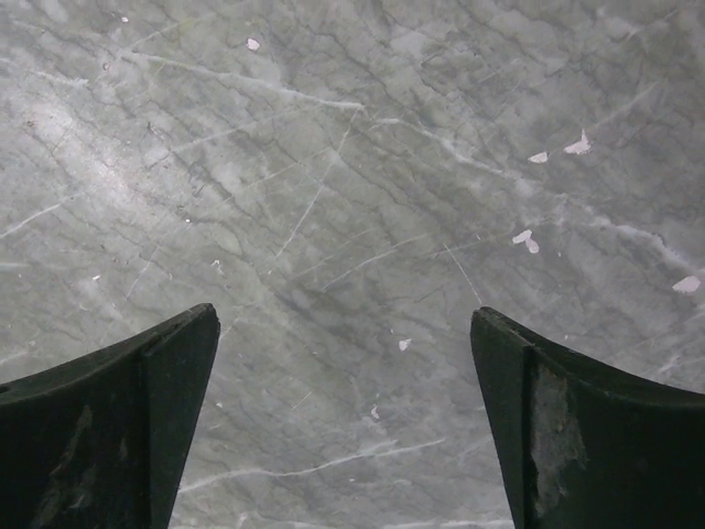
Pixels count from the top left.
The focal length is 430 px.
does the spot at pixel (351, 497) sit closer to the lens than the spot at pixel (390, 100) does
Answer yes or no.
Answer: no
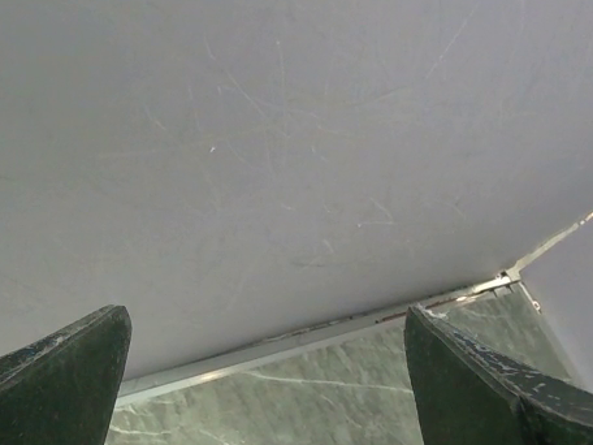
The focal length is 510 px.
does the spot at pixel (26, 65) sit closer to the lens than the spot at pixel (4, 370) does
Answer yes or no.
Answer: no
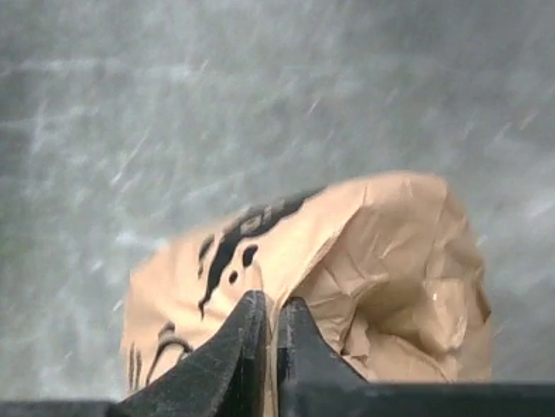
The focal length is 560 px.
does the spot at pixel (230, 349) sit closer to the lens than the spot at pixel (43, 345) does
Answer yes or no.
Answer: yes
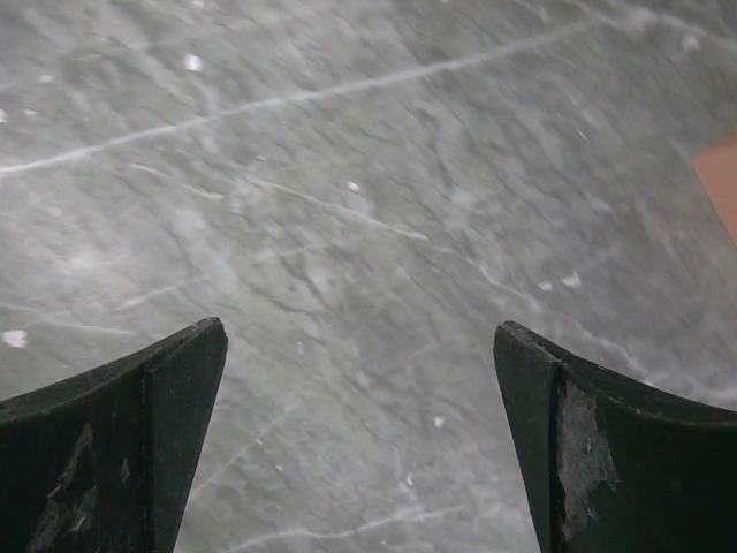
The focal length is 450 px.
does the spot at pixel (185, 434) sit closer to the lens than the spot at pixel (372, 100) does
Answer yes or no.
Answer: yes
